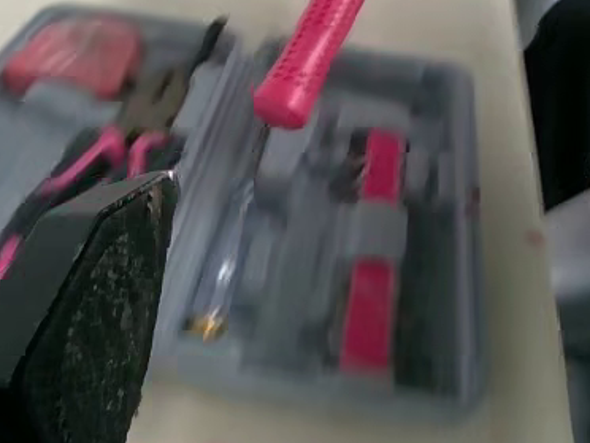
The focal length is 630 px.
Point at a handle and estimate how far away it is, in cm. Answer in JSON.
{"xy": [286, 96], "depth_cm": 23.1}
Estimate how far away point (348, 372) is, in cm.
20.8
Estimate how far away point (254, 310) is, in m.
0.226
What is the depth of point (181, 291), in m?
0.222
